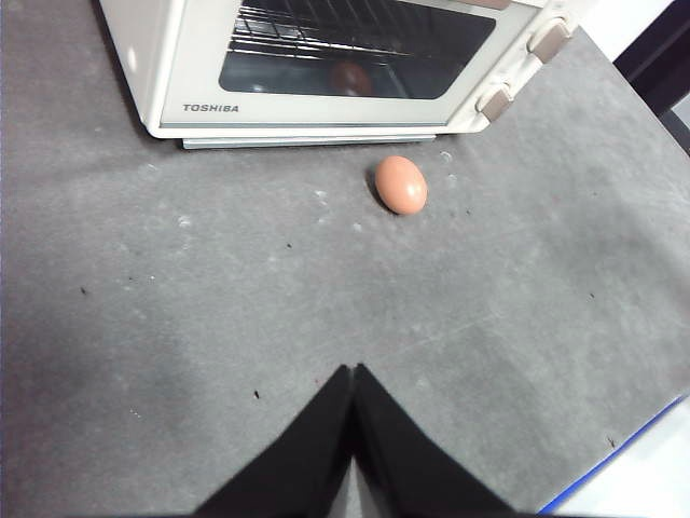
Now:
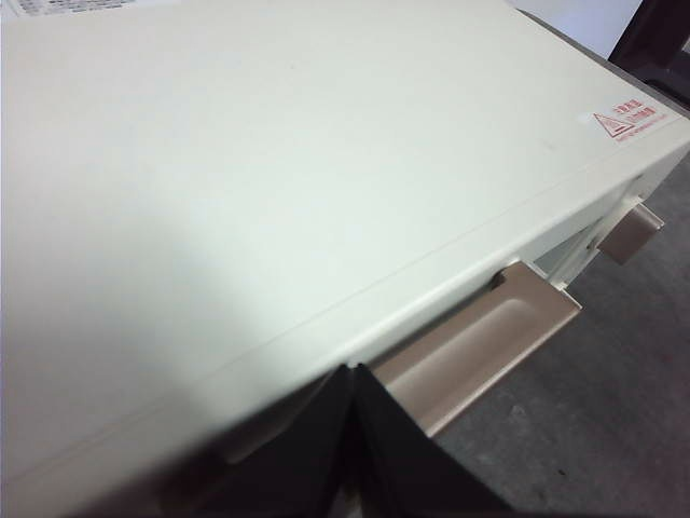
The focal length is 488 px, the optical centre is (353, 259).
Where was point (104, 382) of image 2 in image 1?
out of view
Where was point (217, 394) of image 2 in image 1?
out of view
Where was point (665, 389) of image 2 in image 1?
[547, 210]
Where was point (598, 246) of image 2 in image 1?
[533, 50]
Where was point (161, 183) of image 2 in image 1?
out of view
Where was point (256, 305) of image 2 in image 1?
out of view
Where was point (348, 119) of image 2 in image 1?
out of view
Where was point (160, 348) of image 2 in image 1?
out of view
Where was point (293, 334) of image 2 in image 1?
out of view
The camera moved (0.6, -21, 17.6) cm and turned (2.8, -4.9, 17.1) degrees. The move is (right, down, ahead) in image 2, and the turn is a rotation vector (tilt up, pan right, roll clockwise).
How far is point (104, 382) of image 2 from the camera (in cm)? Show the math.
Match in image 1: out of view, so can't triangulate
Depth by eye ≈ 10.9 cm
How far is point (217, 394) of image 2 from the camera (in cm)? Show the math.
Match in image 1: out of view, so can't triangulate
Depth by eye ≈ 11.1 cm
